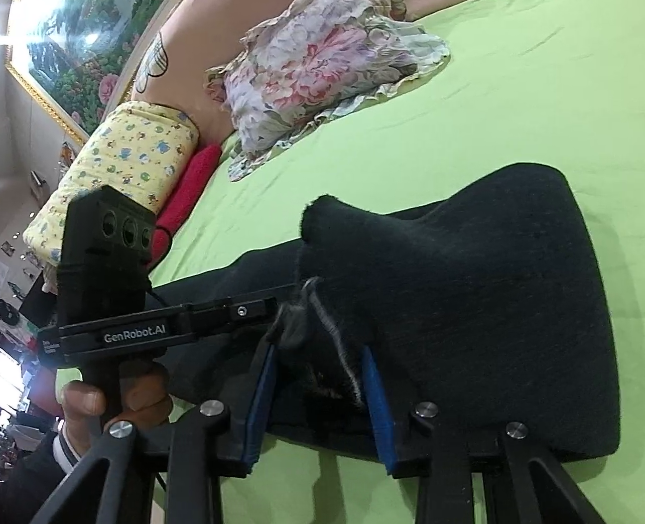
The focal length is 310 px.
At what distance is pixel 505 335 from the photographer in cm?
9.8

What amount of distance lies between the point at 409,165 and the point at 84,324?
269mm

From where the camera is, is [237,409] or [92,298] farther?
[92,298]

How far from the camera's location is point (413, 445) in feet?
0.211

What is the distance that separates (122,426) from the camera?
0.205ft

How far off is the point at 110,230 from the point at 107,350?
7.0cm

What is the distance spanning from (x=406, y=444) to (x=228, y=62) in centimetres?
71.7

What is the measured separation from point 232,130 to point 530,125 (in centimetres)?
69.5

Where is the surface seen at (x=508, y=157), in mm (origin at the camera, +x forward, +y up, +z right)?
(179, 74, 130)

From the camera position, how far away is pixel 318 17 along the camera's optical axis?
0.378m

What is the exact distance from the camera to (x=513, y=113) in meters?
0.197

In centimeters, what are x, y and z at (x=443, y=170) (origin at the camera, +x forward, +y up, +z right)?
(22.6, 7.3, 9.7)

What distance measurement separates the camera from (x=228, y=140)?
0.719 metres

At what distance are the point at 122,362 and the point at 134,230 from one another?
78 mm

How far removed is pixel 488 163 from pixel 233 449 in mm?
223

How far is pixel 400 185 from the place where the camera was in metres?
0.254

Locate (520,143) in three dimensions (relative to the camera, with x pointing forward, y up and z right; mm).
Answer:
(176, 86, 142)

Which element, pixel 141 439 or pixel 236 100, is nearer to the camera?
pixel 141 439

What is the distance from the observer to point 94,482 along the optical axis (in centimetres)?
4.3

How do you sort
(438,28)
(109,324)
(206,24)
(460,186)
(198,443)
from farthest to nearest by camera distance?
(206,24), (438,28), (460,186), (109,324), (198,443)

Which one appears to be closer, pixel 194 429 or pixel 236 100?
pixel 194 429

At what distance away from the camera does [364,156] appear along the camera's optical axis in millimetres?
327

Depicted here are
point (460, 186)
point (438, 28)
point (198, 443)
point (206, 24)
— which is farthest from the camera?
point (206, 24)
